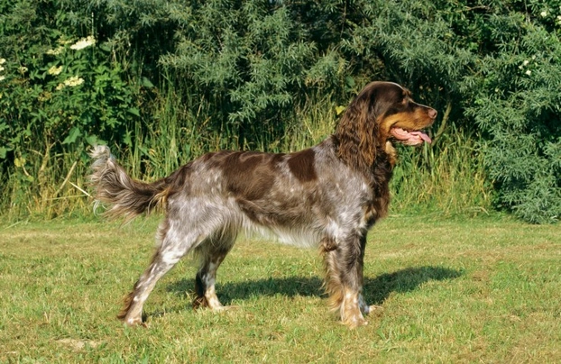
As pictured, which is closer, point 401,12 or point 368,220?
point 368,220

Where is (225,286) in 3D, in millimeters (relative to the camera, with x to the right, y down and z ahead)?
(-521, 978, 7617)

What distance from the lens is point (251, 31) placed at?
11805 mm

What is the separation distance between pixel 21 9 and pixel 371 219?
7657 millimetres

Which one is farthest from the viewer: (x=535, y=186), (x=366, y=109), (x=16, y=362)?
(x=535, y=186)

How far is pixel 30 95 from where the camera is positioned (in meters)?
11.8

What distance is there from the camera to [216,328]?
5.97 metres

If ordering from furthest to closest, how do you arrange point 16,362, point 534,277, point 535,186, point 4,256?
point 535,186 > point 4,256 > point 534,277 > point 16,362

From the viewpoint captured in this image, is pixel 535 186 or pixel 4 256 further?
pixel 535 186

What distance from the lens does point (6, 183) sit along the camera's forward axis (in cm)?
1225

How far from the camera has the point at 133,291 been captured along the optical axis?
6.20 meters

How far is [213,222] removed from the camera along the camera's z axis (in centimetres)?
634

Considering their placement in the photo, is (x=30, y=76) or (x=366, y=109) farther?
(x=30, y=76)

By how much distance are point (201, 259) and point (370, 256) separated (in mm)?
2744

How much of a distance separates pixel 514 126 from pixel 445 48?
1469 millimetres

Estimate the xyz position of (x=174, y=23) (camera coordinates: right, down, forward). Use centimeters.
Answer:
(-158, -237, 1213)

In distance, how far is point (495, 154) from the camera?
11.4 meters

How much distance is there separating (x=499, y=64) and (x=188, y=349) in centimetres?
747

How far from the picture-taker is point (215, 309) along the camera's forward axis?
6.68 m

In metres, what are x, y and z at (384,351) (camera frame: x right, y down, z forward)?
(0.69, 1.13, 5.39)

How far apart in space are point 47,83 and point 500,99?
6604 mm

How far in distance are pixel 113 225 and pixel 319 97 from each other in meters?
3.66

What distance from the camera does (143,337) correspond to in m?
5.73
